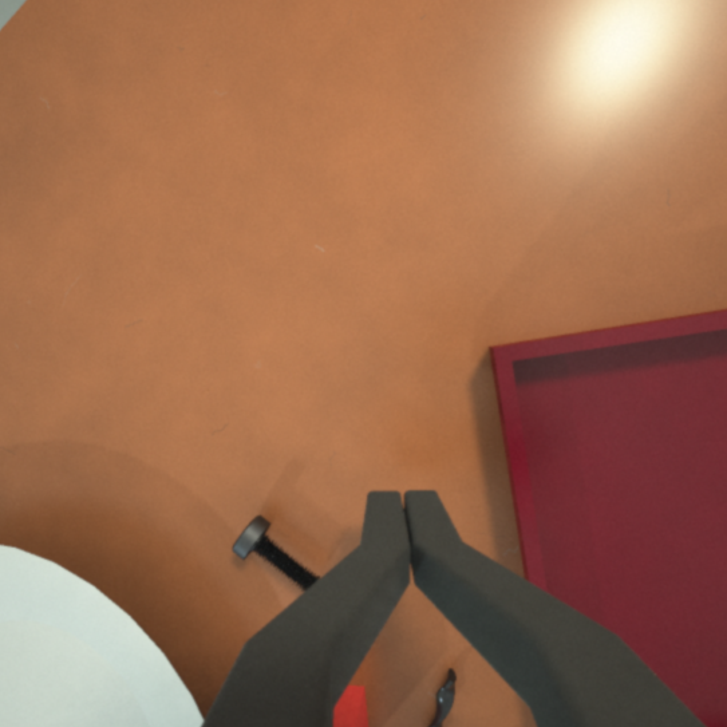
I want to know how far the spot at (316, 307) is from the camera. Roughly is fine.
In this image, the depth of the spot at (316, 307) is roughly 15 cm.
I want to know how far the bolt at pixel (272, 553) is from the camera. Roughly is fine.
In this image, the depth of the bolt at pixel (272, 553) is roughly 15 cm.
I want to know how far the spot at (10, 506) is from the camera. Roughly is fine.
In this image, the depth of the spot at (10, 506) is roughly 19 cm.
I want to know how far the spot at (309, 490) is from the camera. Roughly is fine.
In this image, the depth of the spot at (309, 490) is roughly 16 cm.
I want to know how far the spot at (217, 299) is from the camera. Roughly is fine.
In this image, the depth of the spot at (217, 299) is roughly 16 cm.
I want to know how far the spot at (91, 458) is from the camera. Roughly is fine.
In this image, the depth of the spot at (91, 458) is roughly 18 cm.
